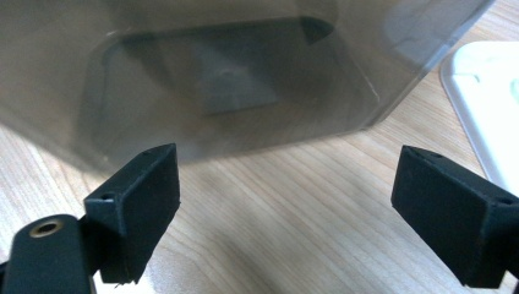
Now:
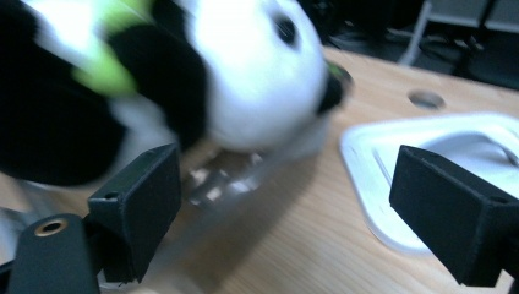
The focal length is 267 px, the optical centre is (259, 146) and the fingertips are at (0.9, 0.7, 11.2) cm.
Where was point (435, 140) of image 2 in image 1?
out of view
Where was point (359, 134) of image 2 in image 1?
[474, 56]
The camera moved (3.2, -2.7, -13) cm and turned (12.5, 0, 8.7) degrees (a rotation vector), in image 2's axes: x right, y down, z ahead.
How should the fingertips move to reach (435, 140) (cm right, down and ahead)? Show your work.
In image 1: out of view, so can't triangulate
Estimated depth ~ 28.6 cm
Right of the camera ~ 19.0 cm
Down from the camera ~ -0.7 cm
Offset = (right, down, depth) - fingertips = (19.0, -0.7, 28.6) - (0.9, 0.7, 11.2) = (18.1, -1.4, 17.4) cm
Between the fingers? no
